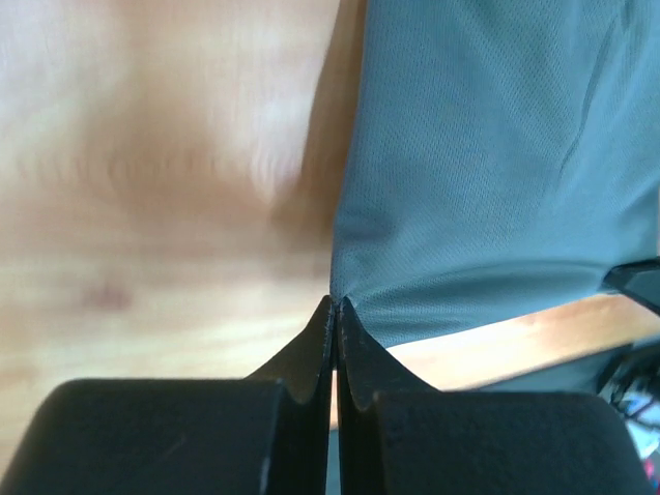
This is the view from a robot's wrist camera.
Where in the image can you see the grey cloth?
column 496, row 166
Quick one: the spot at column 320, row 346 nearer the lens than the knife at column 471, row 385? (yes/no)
knife not found
